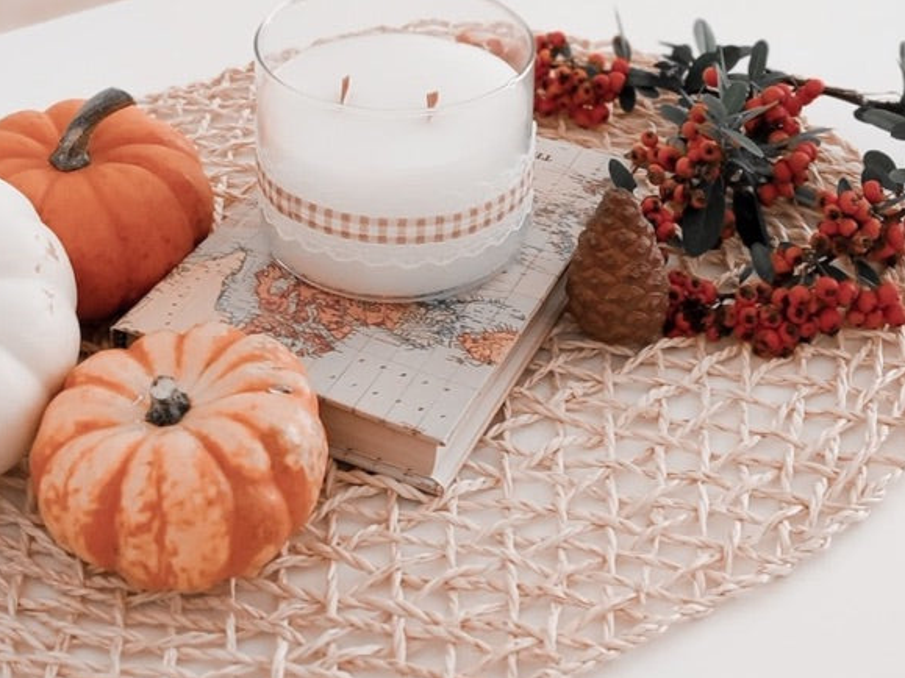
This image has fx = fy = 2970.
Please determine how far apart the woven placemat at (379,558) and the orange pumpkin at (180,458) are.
8.0 cm
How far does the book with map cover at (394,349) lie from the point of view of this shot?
102.1 cm
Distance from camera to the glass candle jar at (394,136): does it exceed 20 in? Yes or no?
yes
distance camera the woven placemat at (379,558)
96.5 cm
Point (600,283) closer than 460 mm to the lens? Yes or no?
no
